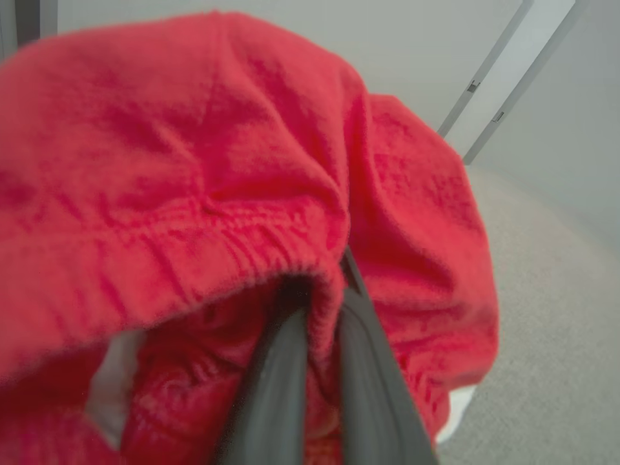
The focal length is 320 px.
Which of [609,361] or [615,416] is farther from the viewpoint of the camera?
[609,361]

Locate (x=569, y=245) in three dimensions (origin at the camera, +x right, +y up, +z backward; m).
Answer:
(0.341, -0.018, -0.393)

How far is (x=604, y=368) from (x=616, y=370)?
0.055 feet

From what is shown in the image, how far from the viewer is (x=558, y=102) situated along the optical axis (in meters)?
0.724

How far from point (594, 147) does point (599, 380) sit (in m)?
0.710

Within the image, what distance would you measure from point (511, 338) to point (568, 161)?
0.742 metres

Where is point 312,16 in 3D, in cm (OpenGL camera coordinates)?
(0.4, 38.4, -55.1)

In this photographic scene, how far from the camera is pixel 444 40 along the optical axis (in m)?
0.763

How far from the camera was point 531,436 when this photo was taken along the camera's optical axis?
159 mm

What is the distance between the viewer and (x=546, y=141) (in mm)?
753

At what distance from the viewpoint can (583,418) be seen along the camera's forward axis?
0.600ft

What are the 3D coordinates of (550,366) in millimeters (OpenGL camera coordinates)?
(167, -94, -208)

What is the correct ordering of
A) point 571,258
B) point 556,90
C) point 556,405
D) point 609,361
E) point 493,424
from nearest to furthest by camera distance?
point 493,424 → point 556,405 → point 609,361 → point 571,258 → point 556,90

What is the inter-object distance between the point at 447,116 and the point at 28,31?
1033 mm

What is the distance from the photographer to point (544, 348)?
0.724 feet

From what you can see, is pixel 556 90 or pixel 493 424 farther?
pixel 556 90

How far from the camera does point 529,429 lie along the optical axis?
16.3 centimetres

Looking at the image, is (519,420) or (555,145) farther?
(555,145)

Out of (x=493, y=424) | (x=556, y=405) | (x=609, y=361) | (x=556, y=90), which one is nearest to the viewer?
(x=493, y=424)

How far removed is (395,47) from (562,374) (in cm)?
72.1

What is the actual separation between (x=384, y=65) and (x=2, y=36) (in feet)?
2.190

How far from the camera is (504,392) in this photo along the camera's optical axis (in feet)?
0.578

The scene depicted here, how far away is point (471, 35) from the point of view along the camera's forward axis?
31.69 inches
